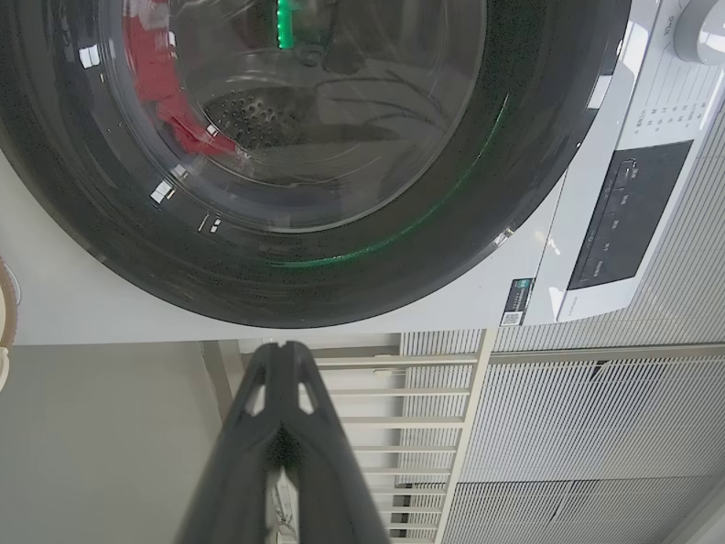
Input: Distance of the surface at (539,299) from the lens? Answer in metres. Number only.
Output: 0.516
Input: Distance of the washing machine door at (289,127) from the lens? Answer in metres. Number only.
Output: 0.432
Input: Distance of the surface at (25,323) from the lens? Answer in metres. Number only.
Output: 0.462
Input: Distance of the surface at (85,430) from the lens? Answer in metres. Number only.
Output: 0.749
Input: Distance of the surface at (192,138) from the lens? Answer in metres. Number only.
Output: 0.429
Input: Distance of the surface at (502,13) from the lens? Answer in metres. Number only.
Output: 0.333
